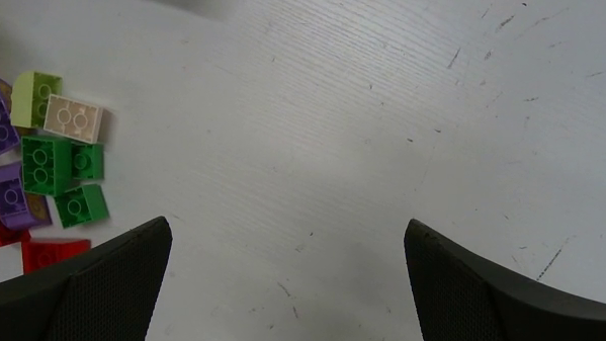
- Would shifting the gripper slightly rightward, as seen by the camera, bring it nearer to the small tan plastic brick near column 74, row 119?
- no
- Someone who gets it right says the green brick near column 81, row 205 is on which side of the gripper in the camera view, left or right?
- left
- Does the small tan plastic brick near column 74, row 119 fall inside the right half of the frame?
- no
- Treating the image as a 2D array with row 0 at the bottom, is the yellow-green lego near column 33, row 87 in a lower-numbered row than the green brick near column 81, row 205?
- no
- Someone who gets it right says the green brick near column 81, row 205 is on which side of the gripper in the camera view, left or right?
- left
